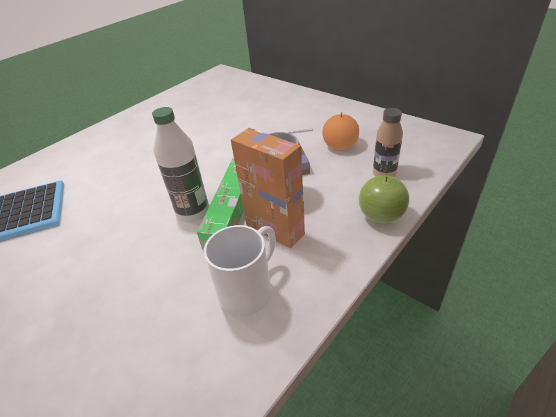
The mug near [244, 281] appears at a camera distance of 18.4 inches.
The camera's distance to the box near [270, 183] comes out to 21.0 inches.
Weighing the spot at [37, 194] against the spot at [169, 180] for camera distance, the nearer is the spot at [169, 180].
